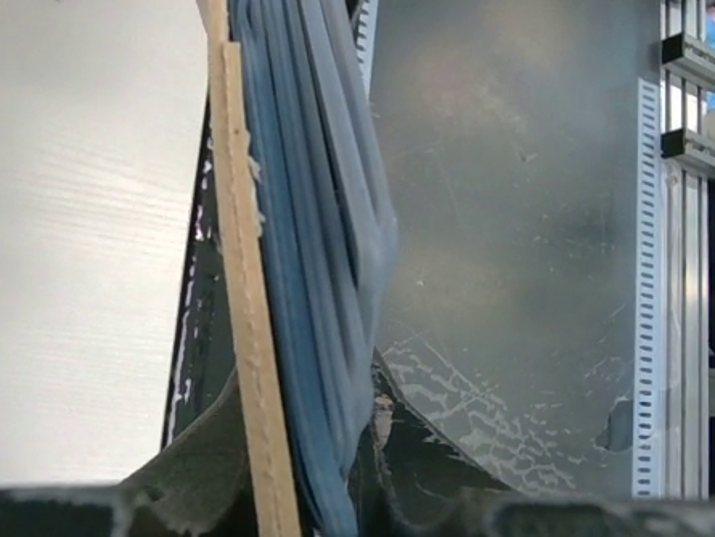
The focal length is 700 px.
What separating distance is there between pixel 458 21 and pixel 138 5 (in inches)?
11.44

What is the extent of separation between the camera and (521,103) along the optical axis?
657mm

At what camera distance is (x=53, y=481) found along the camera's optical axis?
40.4 cm

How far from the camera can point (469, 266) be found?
59.8 cm

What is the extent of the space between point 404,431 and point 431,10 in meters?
0.574

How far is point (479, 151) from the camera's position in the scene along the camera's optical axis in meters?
0.620

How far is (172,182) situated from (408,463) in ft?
1.353

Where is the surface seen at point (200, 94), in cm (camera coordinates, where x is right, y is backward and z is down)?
(-11.1, -48.4, -12.3)

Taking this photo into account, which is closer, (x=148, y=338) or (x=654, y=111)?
(x=148, y=338)

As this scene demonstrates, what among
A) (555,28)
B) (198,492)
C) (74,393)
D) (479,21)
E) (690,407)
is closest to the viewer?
(198,492)

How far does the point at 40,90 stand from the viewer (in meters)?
0.426

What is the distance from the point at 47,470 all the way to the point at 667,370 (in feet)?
1.965

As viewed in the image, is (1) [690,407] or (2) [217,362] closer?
(2) [217,362]

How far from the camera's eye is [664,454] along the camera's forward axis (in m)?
0.708

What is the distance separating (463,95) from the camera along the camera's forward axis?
2.030ft

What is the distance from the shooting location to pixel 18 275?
407 millimetres

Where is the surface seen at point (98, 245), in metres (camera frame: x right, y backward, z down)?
(-0.165, -0.435, -0.015)

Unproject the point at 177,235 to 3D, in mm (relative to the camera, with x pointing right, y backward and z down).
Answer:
(-122, -463, -22)

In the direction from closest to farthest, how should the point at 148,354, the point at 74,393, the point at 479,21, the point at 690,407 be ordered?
the point at 74,393 < the point at 148,354 < the point at 479,21 < the point at 690,407

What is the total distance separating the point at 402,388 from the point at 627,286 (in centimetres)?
29.6

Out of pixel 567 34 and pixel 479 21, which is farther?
pixel 567 34

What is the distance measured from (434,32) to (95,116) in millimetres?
308

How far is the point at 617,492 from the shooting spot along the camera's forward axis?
0.664 metres
